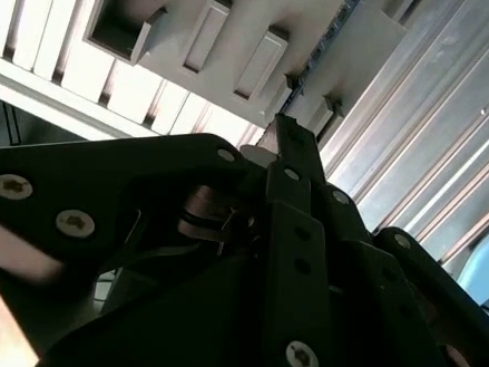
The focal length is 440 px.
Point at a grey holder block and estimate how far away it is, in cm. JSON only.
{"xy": [121, 38], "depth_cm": 31.4}
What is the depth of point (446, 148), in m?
0.377
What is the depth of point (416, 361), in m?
0.077
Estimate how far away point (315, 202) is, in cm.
12.5
